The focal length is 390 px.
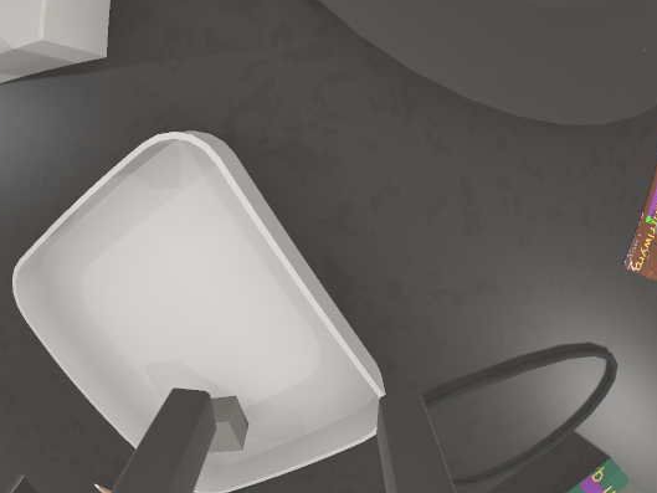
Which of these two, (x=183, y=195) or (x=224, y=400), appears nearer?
(x=183, y=195)

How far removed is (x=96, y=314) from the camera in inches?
6.37

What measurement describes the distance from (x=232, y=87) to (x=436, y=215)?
3.76 inches

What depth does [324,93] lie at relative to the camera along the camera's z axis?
0.14m

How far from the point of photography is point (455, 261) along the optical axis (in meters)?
0.16

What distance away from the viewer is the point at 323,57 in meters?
0.14

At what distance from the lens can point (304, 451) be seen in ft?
0.56

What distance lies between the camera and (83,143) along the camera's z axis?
0.14 metres

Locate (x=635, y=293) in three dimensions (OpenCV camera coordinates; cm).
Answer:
(16.9, 2.7, 16.6)

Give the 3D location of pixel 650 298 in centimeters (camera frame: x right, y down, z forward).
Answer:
(18.5, 3.2, 16.8)

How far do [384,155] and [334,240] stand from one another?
0.128ft

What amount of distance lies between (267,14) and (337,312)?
123 mm

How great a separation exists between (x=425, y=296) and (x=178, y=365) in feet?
0.39

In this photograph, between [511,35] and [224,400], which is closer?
[511,35]

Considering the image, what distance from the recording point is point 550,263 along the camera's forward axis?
6.30 inches

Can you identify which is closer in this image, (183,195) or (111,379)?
(183,195)

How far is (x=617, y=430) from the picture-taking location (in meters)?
0.20
